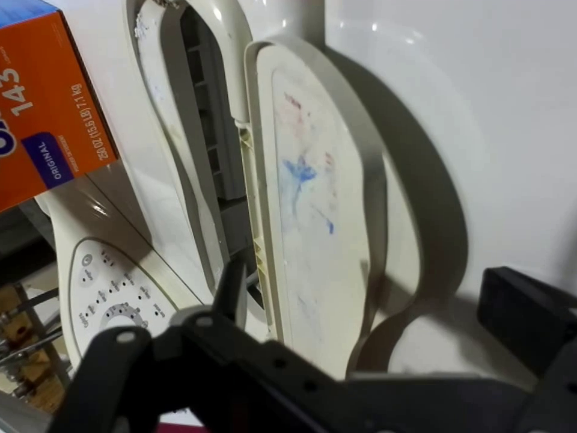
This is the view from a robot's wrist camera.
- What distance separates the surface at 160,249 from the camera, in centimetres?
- The depth is 57.0 cm.
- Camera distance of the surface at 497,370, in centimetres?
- 18.2 cm, roughly.
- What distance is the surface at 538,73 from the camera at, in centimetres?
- Its depth is about 11.5 cm.
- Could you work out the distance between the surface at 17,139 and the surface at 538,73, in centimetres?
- Roughly 44.0 cm.
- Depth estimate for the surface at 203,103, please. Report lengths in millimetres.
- The camera is 309 mm from the surface at 203,103.
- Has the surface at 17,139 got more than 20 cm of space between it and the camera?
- Yes.
